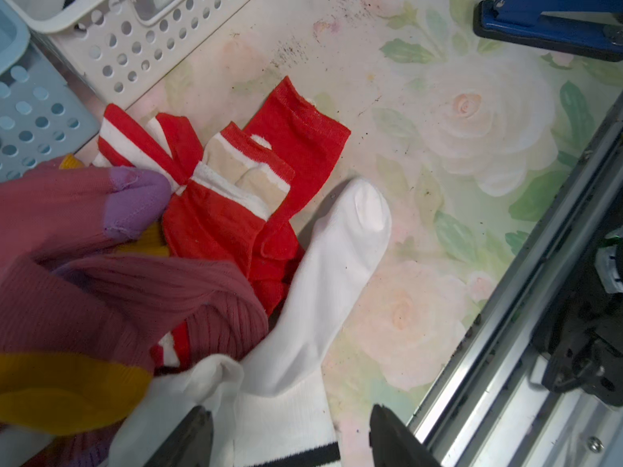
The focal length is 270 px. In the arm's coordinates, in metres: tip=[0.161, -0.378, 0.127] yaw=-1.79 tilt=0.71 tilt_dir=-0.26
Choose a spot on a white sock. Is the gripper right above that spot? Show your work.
White sock: pixel (286, 445)
Going straight down, the gripper lands at: (288, 368)
Error right in the image ≈ 0.000 m
Error up in the image ≈ -0.044 m
Image right, in the arm's axes = (cos(yaw), sin(yaw)) = (cos(-1.79), sin(-1.79)) = (-0.217, -0.976)
Image up, in the arm's axes = (-sin(yaw), cos(yaw)) = (0.976, -0.217)
Move = error right × image right + error up × image up = 0.000 × (-0.217, -0.976) + (-0.044) × (0.976, -0.217) = (-0.043, 0.010) m
Goal = tip + move = (0.161, -0.378) + (-0.043, 0.010) = (0.118, -0.368) m
Distance to move = √((-0.043)² + 0.010²) = 0.044 m
Lined up (within 0.02 m)? 0.044 ≥ 0.02, so no
